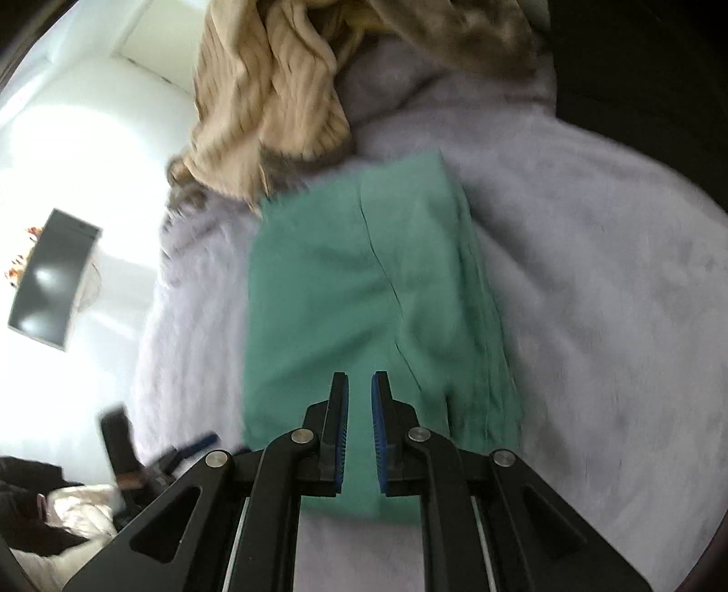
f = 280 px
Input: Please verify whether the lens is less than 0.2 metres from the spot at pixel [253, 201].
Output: Nope
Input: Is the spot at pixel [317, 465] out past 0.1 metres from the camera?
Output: Nope
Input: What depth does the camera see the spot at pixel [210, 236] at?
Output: The camera is 0.611 metres from the spot at pixel [210, 236].
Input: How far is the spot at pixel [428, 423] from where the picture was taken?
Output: I'd say 0.164 metres.
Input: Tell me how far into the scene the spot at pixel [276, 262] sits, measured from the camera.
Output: Maybe 0.287 metres.
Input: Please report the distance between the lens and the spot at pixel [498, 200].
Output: Estimated at 0.206 metres.
